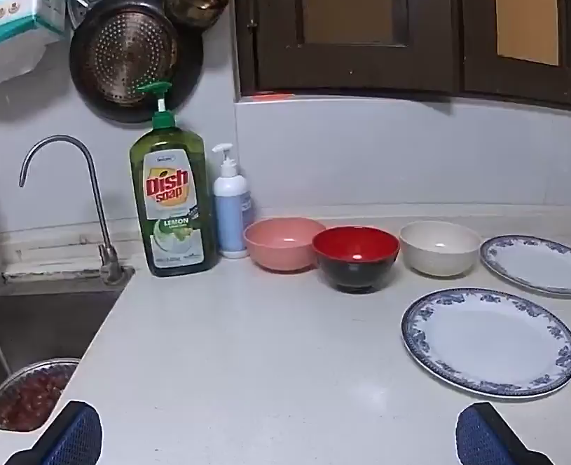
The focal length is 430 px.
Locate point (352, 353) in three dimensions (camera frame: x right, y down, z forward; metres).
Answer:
(0.072, 0.129, 0.445)

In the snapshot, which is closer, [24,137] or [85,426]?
[85,426]

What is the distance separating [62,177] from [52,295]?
213 millimetres

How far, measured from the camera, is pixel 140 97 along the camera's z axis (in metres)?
0.619

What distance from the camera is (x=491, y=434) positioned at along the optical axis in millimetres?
84

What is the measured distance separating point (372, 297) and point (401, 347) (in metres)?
0.114

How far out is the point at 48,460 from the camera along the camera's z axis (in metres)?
0.070

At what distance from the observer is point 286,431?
0.344m

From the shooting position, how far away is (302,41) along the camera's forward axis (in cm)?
69.7

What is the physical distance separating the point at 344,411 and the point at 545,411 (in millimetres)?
200

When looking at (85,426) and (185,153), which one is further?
(185,153)

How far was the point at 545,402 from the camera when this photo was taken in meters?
0.342

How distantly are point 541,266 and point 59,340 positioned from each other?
2.754 feet

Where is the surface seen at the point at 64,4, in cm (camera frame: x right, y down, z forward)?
(-35.2, -38.3, 56.6)

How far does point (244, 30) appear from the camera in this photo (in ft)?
2.235

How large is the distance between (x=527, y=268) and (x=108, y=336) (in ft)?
2.061

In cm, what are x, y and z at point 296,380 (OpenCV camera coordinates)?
(1.1, 14.6, 41.0)

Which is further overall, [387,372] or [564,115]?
[564,115]

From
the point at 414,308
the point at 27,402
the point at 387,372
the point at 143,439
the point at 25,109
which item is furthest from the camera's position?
the point at 25,109

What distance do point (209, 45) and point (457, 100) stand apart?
42.5 centimetres

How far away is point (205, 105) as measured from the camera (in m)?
0.672

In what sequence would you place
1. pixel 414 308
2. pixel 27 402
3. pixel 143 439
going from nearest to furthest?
pixel 143 439 < pixel 414 308 < pixel 27 402

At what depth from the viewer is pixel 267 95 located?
0.706 metres
